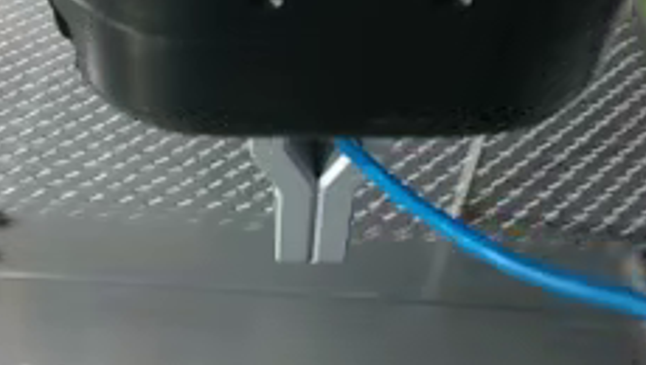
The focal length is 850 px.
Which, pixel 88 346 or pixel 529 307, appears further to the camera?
pixel 529 307

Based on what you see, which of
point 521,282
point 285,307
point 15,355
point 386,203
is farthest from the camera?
point 386,203

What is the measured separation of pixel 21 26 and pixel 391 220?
1.150ft

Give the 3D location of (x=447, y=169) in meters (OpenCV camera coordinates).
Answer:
(0.089, -0.009, 0.621)

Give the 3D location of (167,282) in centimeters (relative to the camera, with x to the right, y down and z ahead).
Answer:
(-9.7, 6.2, 52.3)

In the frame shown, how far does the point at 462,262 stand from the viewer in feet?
1.84

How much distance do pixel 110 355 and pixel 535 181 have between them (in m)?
0.32

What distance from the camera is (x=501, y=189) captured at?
2.008 feet

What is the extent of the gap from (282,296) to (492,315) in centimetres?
12.9

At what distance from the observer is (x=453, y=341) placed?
51.6 centimetres

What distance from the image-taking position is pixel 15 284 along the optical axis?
50.7cm

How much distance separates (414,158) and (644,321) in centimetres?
18.6

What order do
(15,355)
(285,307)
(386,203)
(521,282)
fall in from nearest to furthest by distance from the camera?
(15,355), (285,307), (521,282), (386,203)

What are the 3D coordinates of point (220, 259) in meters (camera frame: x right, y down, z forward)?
(-0.065, 0.049, 0.540)

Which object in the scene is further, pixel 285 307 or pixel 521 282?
pixel 521 282

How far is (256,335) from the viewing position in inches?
19.79

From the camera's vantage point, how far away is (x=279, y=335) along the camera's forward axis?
50.5 centimetres

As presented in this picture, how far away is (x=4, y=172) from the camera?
1.878 feet

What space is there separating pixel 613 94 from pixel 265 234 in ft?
1.05

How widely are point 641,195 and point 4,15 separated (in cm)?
51.6

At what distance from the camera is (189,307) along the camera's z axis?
51.1 cm

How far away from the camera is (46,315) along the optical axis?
49.5cm

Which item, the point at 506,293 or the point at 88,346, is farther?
the point at 506,293
